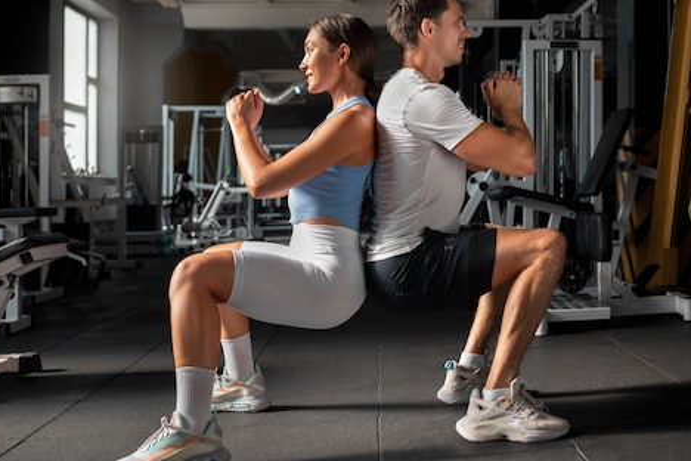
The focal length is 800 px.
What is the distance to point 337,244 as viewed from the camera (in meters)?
1.77

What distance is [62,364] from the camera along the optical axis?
2943 millimetres

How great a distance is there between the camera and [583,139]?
13.7ft

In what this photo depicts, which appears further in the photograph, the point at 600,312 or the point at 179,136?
the point at 179,136

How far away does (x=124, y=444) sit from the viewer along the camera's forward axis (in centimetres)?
191

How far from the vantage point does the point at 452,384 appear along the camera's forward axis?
2.18m

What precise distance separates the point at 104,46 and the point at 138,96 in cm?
84

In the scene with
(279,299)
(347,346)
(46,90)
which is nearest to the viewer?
(279,299)

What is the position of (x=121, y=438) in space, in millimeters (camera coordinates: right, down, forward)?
(-545, 505, 1965)

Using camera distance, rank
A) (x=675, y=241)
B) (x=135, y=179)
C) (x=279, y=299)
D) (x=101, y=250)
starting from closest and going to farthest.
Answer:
(x=279, y=299) → (x=675, y=241) → (x=101, y=250) → (x=135, y=179)

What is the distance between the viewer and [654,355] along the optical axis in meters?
2.83

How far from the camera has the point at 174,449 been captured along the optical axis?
5.35ft

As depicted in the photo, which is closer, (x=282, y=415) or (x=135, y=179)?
(x=282, y=415)

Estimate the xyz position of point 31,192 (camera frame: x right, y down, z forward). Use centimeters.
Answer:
(-204, -25, 523)

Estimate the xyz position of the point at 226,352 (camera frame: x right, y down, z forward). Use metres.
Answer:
(-0.31, 0.32, 2.12)

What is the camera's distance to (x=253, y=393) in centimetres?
215

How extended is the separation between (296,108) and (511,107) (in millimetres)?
14023

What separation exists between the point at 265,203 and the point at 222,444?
10.1 metres

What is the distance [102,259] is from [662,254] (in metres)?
3.57

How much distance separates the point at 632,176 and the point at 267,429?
2523 millimetres

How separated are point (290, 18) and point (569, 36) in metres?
7.90

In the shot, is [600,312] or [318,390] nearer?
[318,390]

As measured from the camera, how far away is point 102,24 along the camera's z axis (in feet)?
37.3
